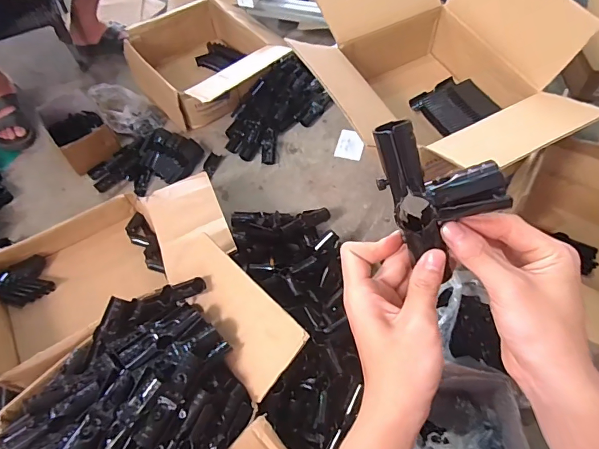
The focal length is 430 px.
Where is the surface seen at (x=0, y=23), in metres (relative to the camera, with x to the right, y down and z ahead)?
(-0.752, -0.506, 1.077)

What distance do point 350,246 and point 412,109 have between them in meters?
0.709

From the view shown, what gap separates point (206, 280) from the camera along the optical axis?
71.9cm

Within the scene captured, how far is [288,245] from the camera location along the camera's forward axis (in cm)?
89.8

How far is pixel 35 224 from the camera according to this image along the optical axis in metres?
1.045

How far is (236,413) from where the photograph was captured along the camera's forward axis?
63.8 centimetres

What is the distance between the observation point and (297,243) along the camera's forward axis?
90.2cm

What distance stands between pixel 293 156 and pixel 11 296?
2.246ft

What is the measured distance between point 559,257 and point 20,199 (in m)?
1.199

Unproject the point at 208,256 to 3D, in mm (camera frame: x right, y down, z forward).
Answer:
(-155, 54, 731)

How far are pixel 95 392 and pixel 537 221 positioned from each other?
35.50 inches

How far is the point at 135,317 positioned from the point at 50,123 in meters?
0.729

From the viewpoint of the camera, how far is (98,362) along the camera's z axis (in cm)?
67.2

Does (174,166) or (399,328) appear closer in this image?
(399,328)

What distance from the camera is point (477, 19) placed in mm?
889

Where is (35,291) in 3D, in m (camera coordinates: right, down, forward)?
(-0.541, 0.137, 0.875)

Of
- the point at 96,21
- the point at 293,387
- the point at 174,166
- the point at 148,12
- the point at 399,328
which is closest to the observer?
the point at 399,328

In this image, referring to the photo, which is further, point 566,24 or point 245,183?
point 245,183

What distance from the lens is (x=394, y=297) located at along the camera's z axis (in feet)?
1.134

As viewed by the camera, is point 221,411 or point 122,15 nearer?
point 221,411

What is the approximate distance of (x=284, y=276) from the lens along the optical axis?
82.1cm

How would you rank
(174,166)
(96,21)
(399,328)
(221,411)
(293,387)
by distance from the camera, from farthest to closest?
(96,21)
(174,166)
(293,387)
(221,411)
(399,328)
